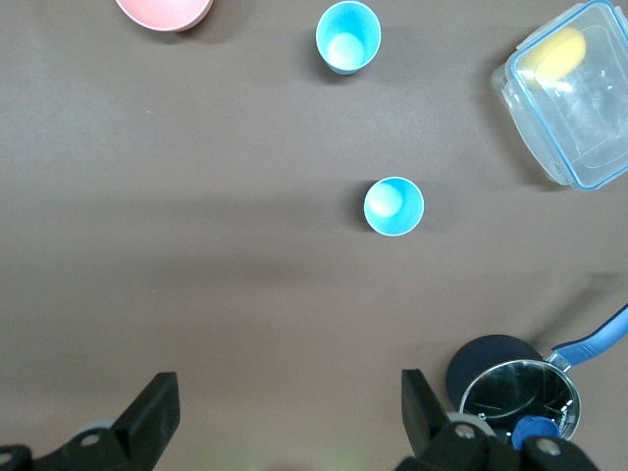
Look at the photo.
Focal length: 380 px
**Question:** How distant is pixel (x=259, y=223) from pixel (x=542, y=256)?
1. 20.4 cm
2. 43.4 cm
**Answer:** 2

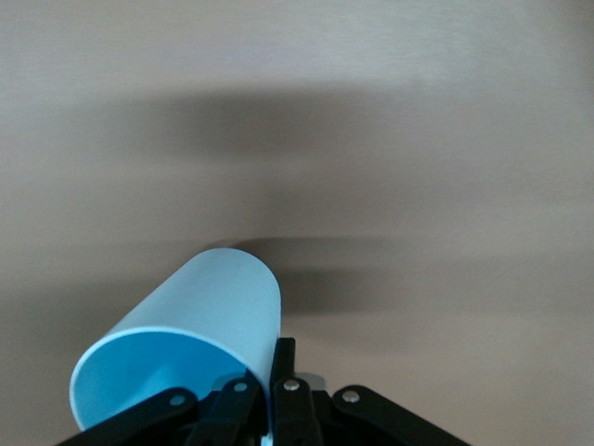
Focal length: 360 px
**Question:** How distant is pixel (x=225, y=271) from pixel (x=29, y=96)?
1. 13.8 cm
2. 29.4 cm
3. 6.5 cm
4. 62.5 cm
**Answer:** 1

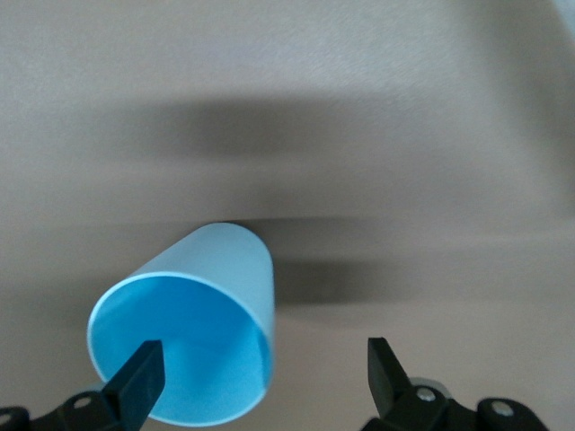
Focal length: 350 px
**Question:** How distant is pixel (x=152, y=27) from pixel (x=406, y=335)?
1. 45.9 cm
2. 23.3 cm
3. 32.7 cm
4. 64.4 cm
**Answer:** 2

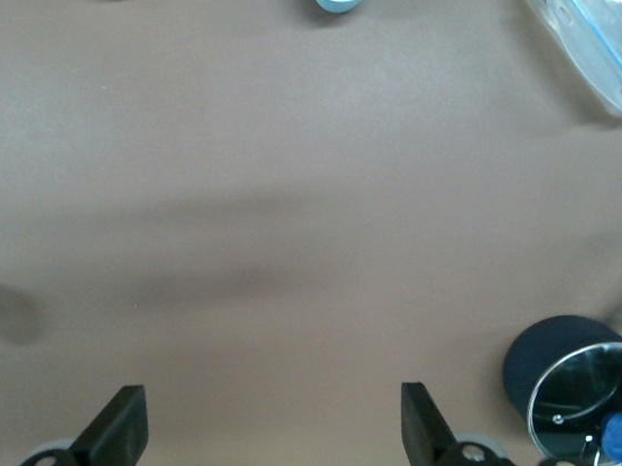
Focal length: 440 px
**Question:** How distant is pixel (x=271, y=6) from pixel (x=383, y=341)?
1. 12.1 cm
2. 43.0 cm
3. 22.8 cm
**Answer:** 2

